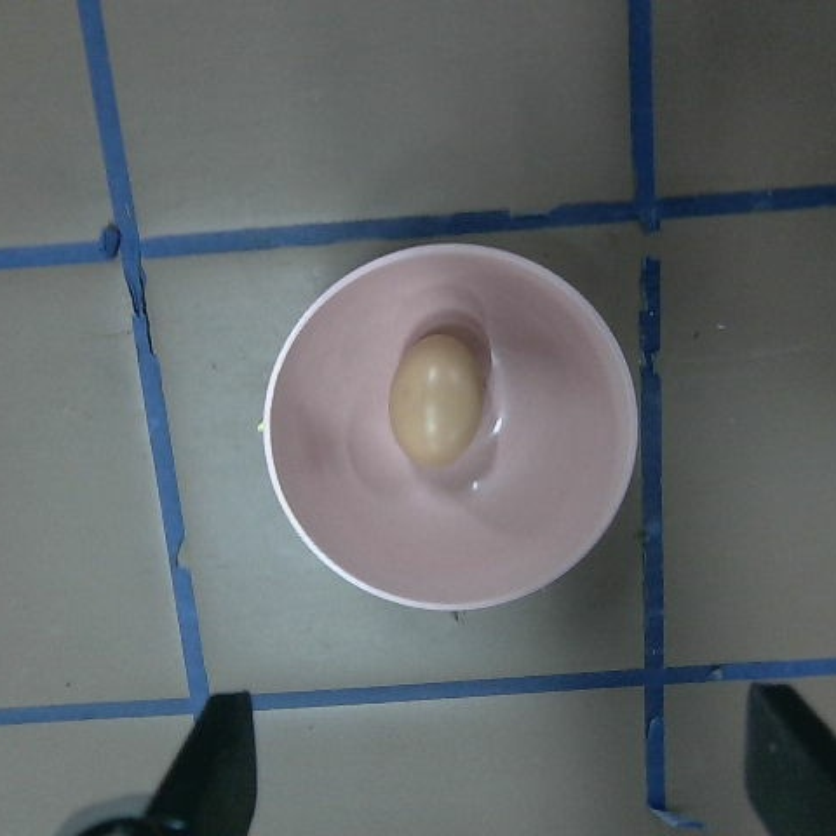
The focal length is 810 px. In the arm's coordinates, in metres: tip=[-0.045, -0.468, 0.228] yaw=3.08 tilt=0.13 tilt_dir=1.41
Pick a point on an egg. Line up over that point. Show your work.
Egg: pixel (436, 399)
Spot straight below the gripper: (465, 445)
Offset right in the image: about -0.013 m
Offset up in the image: about 0.020 m
Image right, in the arm's axes = (cos(yaw), sin(yaw)) = (cos(3.08), sin(3.08)) = (-0.998, 0.062)
Image up, in the arm's axes = (-sin(yaw), cos(yaw)) = (-0.062, -0.998)
Move = offset right * image right + offset up * image up = -0.013 * (-0.998, 0.062) + 0.020 * (-0.062, -0.998) = (0.012, -0.021) m
New position = tip + move = (-0.045, -0.468) + (0.012, -0.021) = (-0.033, -0.489) m
Distance to move = sqrt(0.012^2 + (-0.021)^2) = 0.024 m
Lined up before moving (within 0.02 m)? 0.024 >= 0.02, so no
